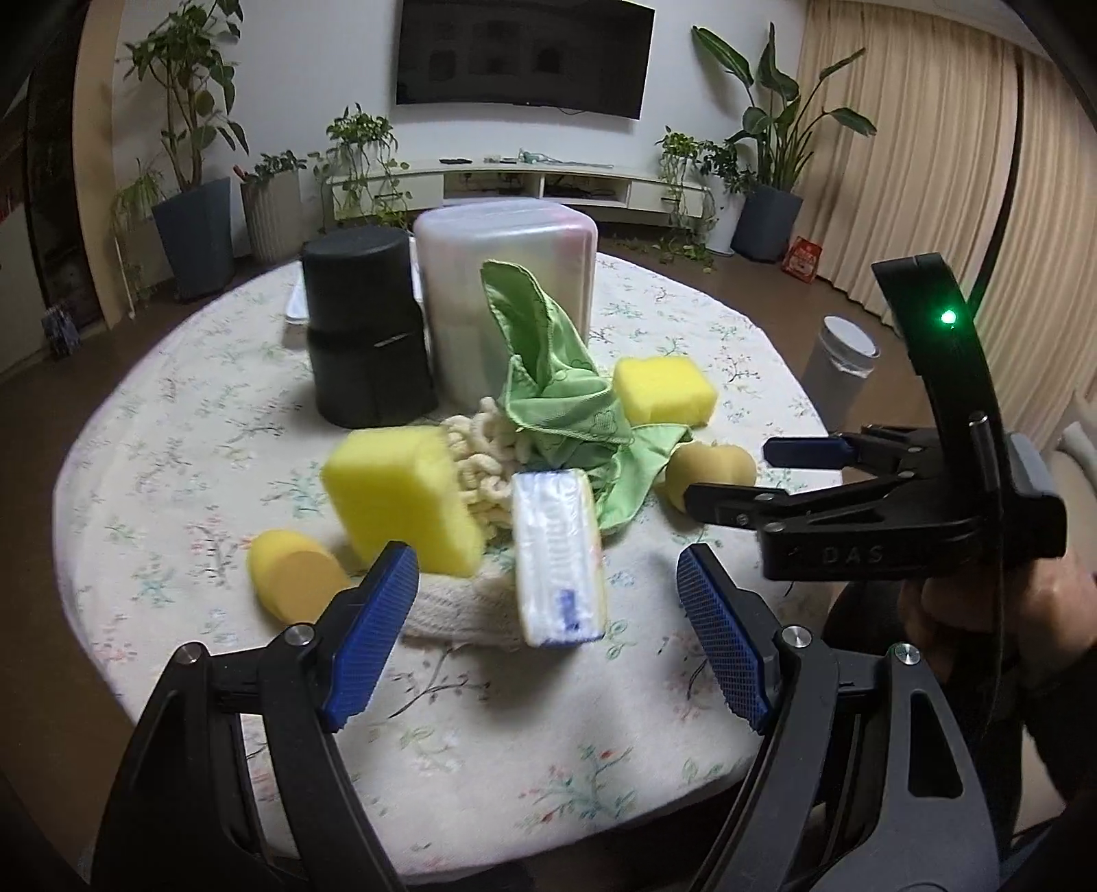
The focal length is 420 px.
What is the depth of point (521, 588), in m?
0.112
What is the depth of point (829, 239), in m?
2.228
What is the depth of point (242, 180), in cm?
122.3
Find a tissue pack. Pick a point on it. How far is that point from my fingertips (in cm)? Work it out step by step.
Where the fingertips would meet: at (544, 549), depth ~ 13.1 cm
Tissue pack: at (559, 557), depth ~ 11.6 cm
Forward = object depth - fingertip depth = 11.6 - 13.1 = -1.5 cm
Right of the fingertips ~ 0.4 cm
Down from the fingertips ~ -0.2 cm
Distance = sqrt(forward**2 + right**2 + down**2) = sqrt((-1.5)**2 + 0.4**2 + (-0.2)**2) = 1.6 cm
